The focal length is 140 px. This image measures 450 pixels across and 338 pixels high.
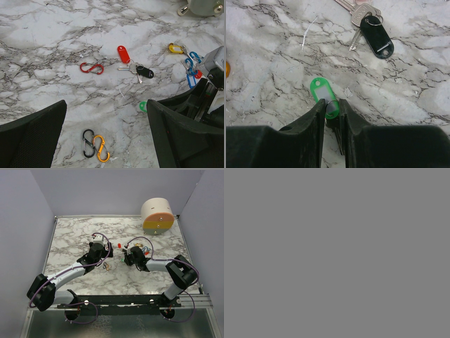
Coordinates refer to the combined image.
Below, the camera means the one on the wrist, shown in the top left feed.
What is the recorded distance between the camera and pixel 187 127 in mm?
74

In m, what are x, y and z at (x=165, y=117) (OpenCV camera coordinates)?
(0.038, 0.023, 0.099)

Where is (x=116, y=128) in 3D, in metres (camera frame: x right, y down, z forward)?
(0.006, 0.088, 0.284)

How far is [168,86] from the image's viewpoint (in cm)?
34.3

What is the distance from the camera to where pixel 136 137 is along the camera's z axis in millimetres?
290

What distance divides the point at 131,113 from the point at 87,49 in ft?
0.565

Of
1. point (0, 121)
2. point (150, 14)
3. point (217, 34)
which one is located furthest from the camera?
point (217, 34)

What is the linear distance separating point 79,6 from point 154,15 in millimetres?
211

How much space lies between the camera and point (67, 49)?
0.975ft

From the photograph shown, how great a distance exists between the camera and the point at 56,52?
0.290m

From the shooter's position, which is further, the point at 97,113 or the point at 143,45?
the point at 143,45

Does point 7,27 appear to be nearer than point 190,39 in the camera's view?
Yes

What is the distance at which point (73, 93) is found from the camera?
27.8cm

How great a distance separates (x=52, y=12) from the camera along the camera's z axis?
0.309 m

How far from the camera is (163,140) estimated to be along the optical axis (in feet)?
0.339

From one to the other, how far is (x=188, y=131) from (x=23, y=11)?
36.9cm

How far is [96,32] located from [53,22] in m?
0.097
